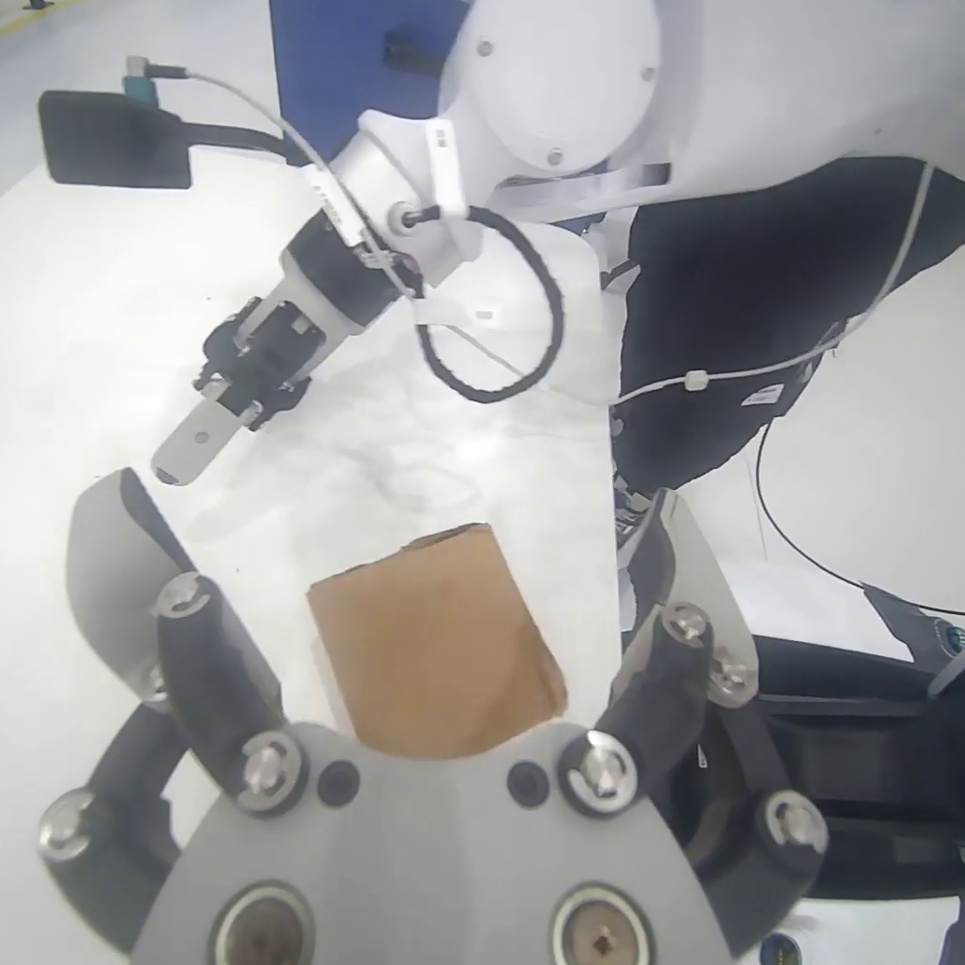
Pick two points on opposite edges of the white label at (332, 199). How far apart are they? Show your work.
True size ≈ 3.4 cm
Opposite edges: (314, 167), (358, 243)
Size in pixels = √((358 − 314)² + (243 − 167)²) = 88 px
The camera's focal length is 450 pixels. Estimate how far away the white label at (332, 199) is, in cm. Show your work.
Depth = focal length × true size / size in pixels = 450 × 3.4 / 88 = 17.4 cm
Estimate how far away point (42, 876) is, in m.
0.177
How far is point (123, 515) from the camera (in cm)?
8.7
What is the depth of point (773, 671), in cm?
62.5
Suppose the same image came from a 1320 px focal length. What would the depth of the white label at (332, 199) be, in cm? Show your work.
Depth = focal length × true size / size in pixels = 1320 × 3.4 / 88 = 51.0 cm
